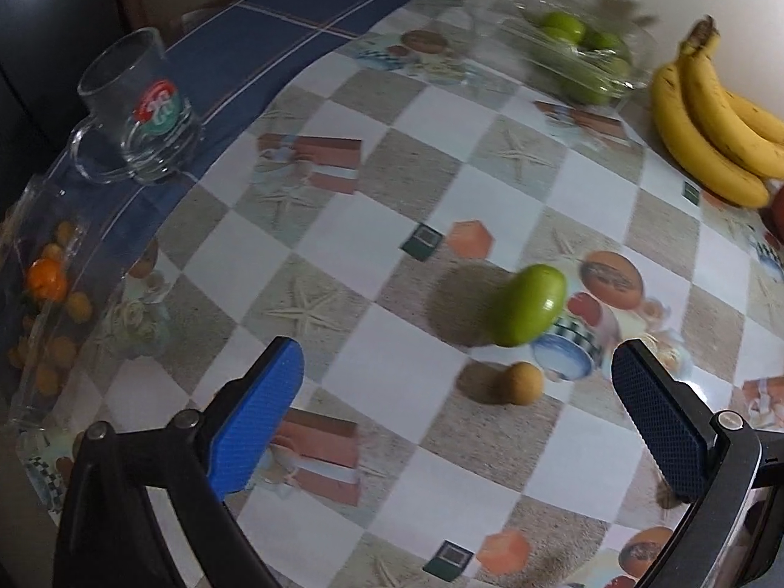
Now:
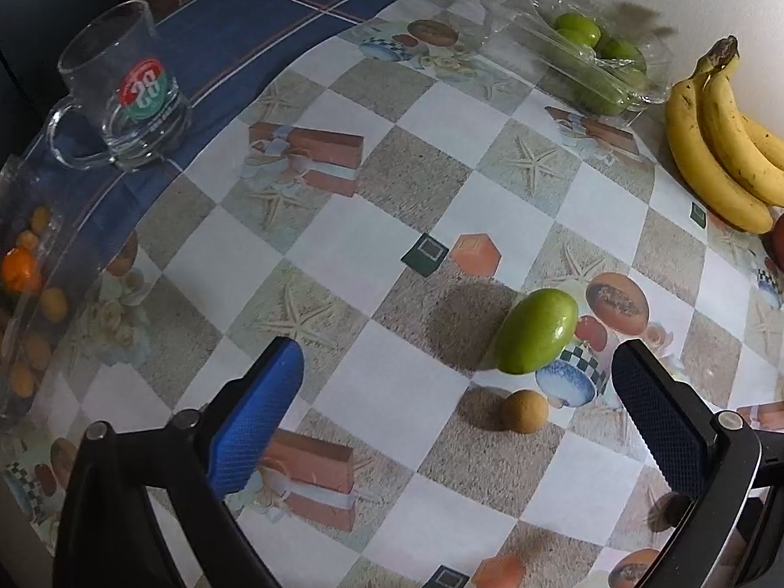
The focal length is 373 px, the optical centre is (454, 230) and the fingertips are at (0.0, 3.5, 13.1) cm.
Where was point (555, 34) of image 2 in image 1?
[538, 33]
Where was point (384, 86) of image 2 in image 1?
[379, 94]
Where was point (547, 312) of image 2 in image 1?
[537, 286]
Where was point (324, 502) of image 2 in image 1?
[331, 477]
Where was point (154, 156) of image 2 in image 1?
[171, 170]
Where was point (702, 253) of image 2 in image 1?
[697, 229]
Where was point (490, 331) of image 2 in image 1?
[485, 309]
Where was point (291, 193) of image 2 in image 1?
[297, 194]
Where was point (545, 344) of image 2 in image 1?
[537, 317]
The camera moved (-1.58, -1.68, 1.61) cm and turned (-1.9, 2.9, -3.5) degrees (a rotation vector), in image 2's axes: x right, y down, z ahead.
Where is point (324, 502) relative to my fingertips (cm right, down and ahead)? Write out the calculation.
Same point in image 1: (331, 477)
Lens distortion: too large to triangulate
Depth by eye ≈ 14.9 cm
Right of the camera ≈ -6.9 cm
Down from the camera ≈ 14.3 cm
Offset = (right, down, depth) − fingertips = (-6.9, 14.3, 14.9) − (0.0, 3.5, 13.1) = (-6.9, 10.8, 1.8) cm
Between the fingers? no
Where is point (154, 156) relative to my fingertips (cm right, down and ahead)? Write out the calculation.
Same point in image 1: (171, 170)
Lens distortion: too large to triangulate
Depth by eye ≈ 21.4 cm
Right of the camera ≈ -23.1 cm
Down from the camera ≈ -5.7 cm
Offset = (right, down, depth) − fingertips = (-23.1, -5.7, 21.4) − (0.0, 3.5, 13.1) = (-23.1, -9.2, 8.3) cm
Between the fingers? no
